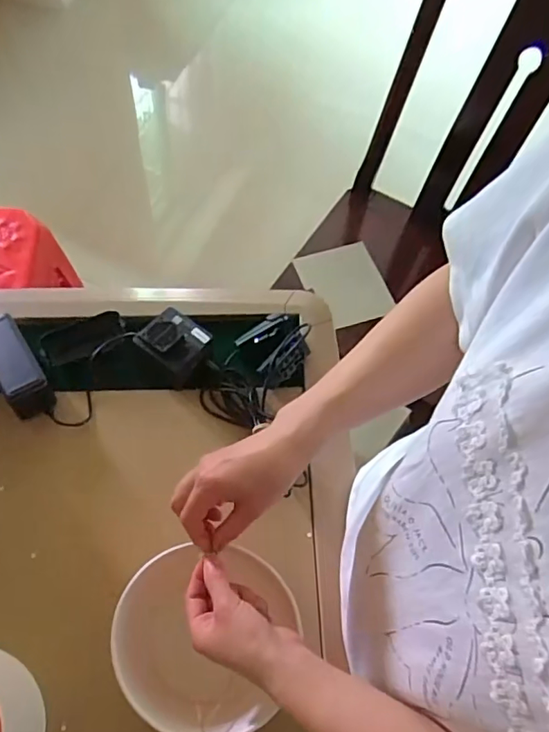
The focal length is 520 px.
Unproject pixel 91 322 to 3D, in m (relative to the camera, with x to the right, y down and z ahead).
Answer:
(-0.249, -0.048, 0.696)

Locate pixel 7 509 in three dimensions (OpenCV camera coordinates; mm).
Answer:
(-325, 175, 568)

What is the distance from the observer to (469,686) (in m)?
0.278

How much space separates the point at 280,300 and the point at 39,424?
359 millimetres

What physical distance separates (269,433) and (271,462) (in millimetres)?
28

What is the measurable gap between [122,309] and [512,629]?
1.957ft

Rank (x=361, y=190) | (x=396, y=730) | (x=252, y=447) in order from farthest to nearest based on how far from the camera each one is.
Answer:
(x=361, y=190)
(x=252, y=447)
(x=396, y=730)

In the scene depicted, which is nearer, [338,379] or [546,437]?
[546,437]

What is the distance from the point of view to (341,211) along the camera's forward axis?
4.294 feet

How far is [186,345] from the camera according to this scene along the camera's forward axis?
659 millimetres

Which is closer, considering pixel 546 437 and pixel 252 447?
pixel 546 437

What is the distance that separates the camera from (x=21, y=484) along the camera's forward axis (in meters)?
0.583

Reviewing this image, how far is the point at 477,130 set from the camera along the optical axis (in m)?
1.183

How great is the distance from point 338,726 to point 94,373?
0.499 metres

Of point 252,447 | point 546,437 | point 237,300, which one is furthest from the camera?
point 237,300

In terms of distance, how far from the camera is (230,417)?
0.658 meters

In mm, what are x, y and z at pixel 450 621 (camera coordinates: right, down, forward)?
(105, 158, 307)

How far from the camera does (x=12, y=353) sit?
2.043 feet

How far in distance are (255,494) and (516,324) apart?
212 millimetres

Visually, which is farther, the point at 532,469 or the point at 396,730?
the point at 396,730

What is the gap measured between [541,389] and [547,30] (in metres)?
0.996

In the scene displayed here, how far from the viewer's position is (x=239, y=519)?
0.420m

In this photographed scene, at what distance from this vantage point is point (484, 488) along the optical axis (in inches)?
11.89
